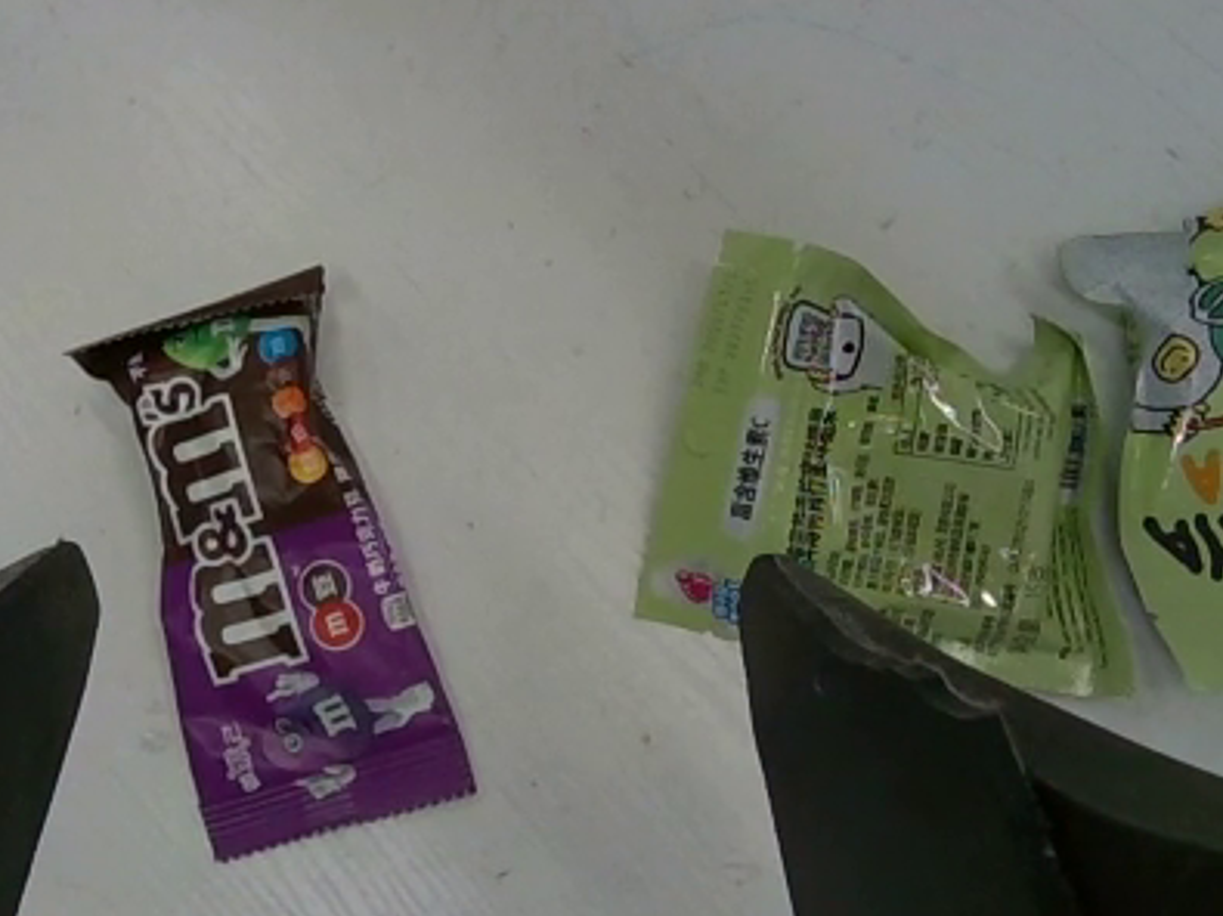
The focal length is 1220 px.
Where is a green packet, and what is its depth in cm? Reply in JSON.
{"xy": [846, 444], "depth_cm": 26.4}
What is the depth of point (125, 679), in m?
0.289
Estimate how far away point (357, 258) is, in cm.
30.7
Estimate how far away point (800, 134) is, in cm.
29.9
